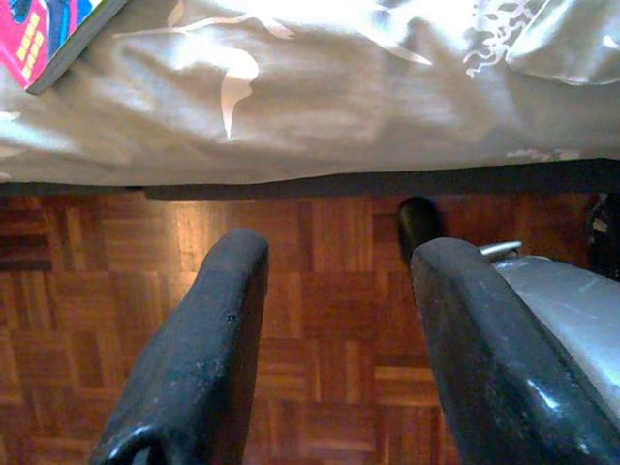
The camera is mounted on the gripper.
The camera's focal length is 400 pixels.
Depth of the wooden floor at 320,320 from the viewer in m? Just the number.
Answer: 0.721
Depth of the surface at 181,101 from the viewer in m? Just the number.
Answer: 0.236
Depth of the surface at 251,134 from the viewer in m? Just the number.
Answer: 0.244
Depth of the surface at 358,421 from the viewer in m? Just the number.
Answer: 0.754
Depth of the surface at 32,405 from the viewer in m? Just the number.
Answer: 0.873
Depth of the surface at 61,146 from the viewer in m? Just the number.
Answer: 0.264
